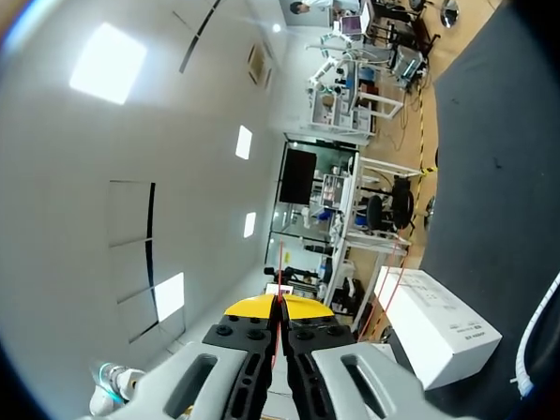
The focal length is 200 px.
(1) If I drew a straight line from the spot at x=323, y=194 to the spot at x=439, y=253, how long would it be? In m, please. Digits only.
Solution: 1.856
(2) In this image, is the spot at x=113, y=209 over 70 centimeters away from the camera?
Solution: yep
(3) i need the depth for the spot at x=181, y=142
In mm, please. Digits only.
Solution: 2003
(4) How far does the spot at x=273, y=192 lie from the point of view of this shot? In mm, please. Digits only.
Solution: 5950
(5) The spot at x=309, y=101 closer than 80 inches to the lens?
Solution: nope
